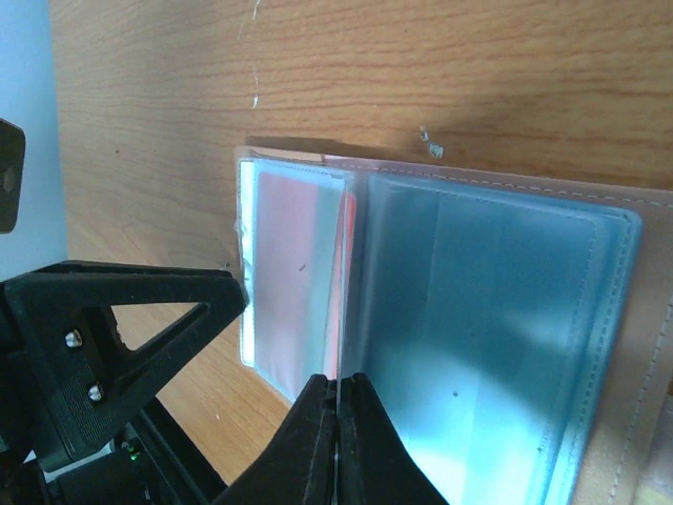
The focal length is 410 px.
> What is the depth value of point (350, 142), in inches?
5.4 inches from the camera.
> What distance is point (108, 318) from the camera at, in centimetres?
Looks like 18.3 centimetres.
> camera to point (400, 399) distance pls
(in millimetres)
128 millimetres from the camera.
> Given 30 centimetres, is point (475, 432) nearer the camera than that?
Yes
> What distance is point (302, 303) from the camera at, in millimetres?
It's 160 millimetres away.
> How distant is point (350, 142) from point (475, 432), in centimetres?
Roughly 9.5 centimetres.
